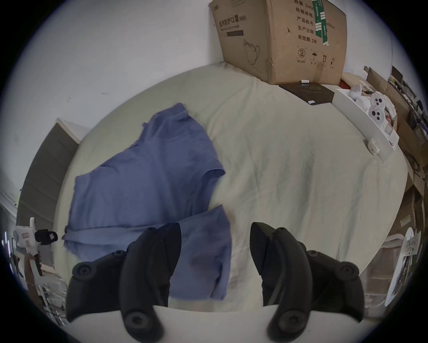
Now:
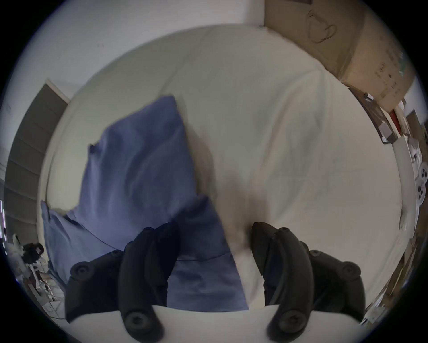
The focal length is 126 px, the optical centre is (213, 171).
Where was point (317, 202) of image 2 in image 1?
[240, 140]
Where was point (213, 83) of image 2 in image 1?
[191, 115]
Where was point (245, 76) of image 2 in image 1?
[206, 108]
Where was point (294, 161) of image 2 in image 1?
[226, 131]
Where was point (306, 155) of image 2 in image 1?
[232, 127]
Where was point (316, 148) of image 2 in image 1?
[238, 123]
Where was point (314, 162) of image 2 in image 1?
[237, 128]
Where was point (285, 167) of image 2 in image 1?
[222, 134]
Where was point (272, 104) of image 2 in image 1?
[217, 115]
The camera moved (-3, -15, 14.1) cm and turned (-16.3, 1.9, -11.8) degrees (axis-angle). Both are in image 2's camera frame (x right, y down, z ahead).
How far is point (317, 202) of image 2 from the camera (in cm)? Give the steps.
Same point in image 1: (240, 140)
Lens distortion: too large to triangulate
Estimated depth ≈ 9.0 cm
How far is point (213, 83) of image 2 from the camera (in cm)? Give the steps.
Same point in image 1: (191, 115)
Lens distortion: too large to triangulate
Estimated depth ≈ 14.5 cm
